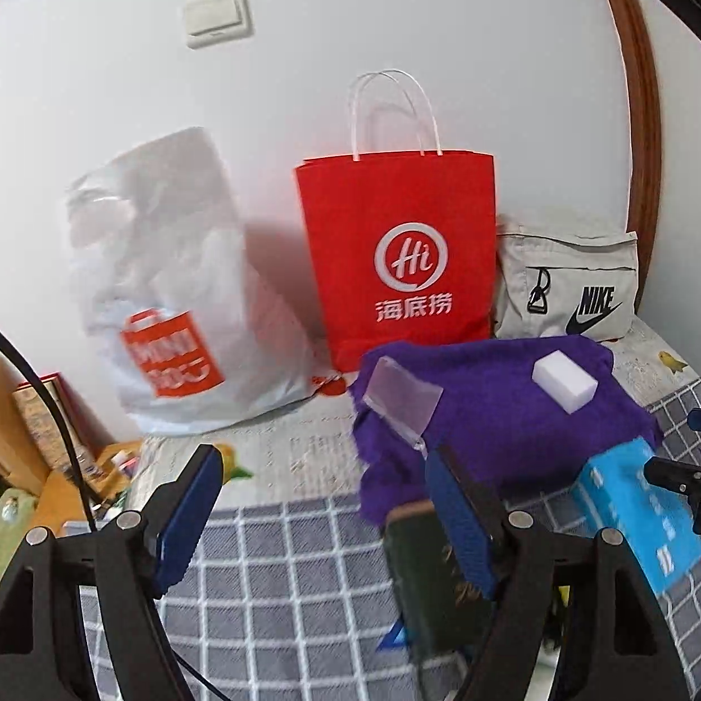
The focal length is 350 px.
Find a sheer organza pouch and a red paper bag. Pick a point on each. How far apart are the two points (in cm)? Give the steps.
Sheer organza pouch: at (400, 395), depth ≈ 38.9 cm
Red paper bag: at (397, 251), depth ≈ 37.0 cm
Difference across the image ≈ 16.3 cm
Depth difference = 38.9 - 37.0 = 1.9 cm
Total distance = √(difference across the image² + depth difference²) = √(16.3² + 1.9²) = 16.4 cm
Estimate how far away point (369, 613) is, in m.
0.23
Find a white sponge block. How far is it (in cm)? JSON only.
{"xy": [564, 373], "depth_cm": 35.6}
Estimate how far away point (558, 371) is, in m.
0.36
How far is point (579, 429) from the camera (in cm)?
31.9
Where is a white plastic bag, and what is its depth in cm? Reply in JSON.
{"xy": [172, 284], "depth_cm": 27.8}
